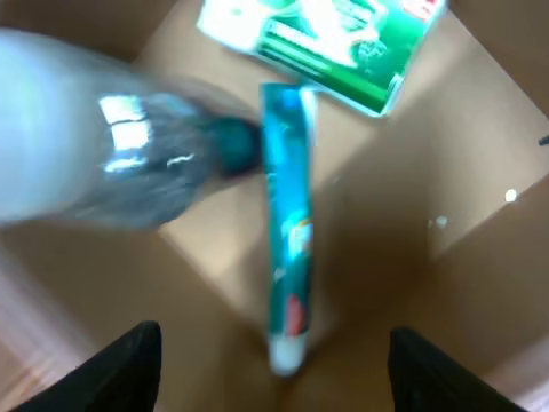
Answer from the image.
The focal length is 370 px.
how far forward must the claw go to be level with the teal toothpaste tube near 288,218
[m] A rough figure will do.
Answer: 0.08
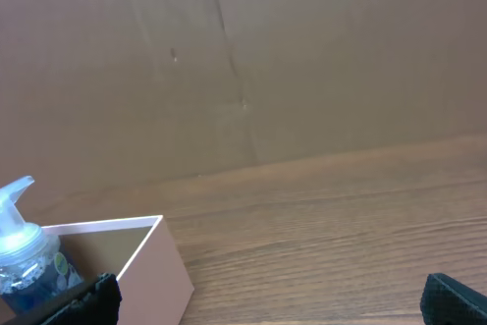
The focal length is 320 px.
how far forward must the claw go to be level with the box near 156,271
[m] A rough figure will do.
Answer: 0.16
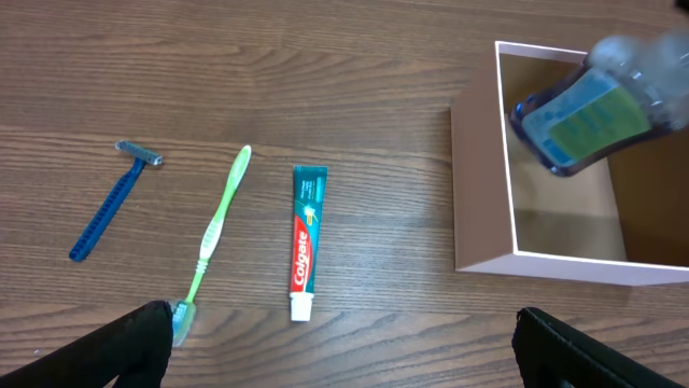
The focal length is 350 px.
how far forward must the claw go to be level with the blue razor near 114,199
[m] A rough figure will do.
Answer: 0.21
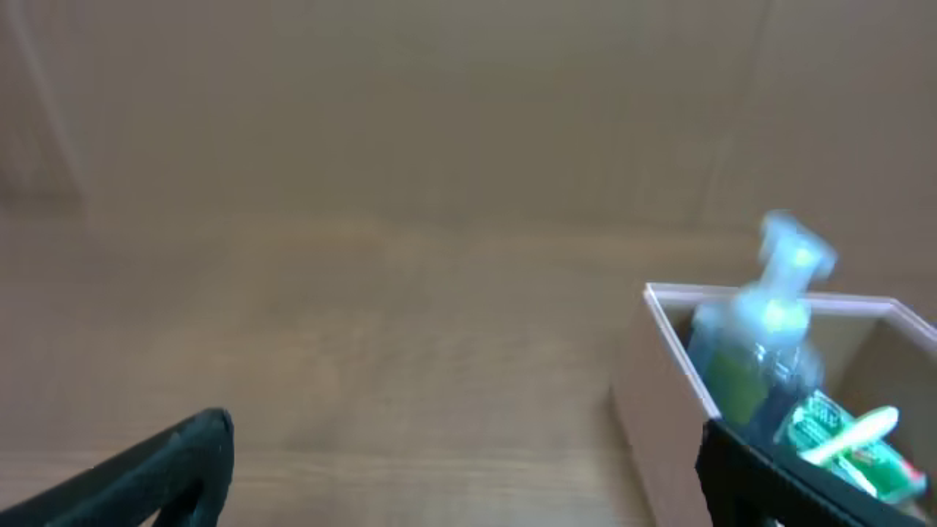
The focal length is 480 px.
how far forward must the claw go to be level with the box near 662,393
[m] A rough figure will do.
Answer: 0.16
